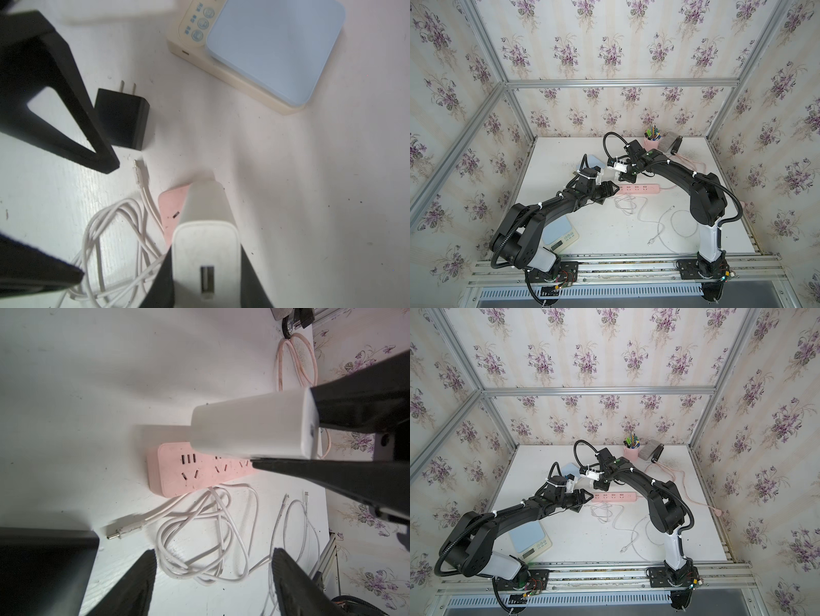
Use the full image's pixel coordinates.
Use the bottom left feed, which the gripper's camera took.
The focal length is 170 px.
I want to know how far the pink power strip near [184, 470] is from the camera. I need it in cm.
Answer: 15.9
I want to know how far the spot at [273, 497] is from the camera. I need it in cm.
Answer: 31.9
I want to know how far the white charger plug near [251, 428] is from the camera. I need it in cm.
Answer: 7.4
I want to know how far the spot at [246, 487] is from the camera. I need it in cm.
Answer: 26.1
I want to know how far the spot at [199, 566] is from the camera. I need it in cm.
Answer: 19.9
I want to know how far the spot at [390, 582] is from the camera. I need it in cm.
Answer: 51.8
